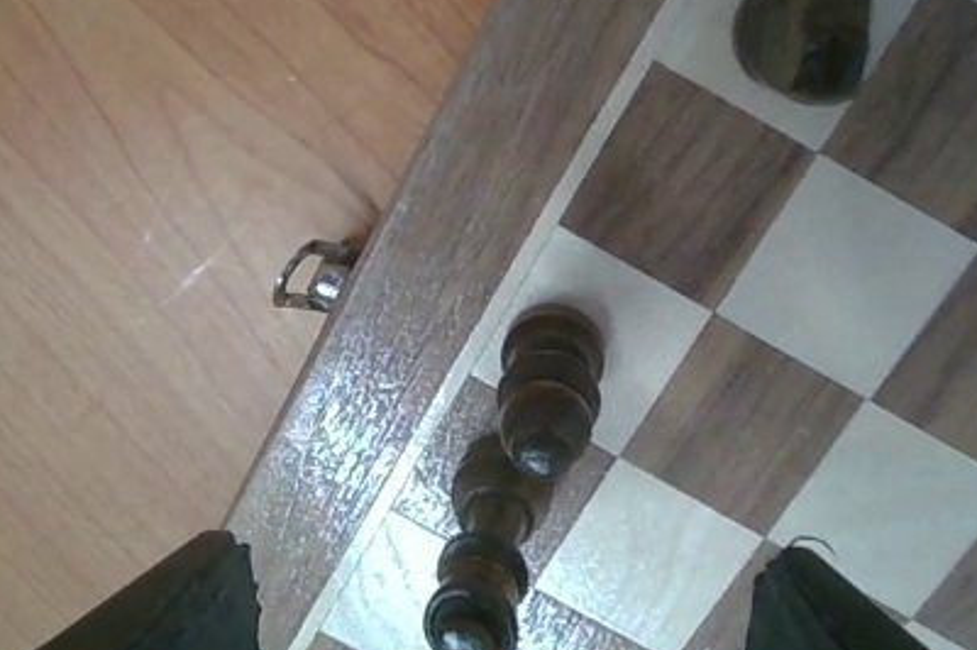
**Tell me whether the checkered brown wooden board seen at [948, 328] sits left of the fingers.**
no

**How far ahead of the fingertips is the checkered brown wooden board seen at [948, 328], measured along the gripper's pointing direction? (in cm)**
~6.4 centimeters

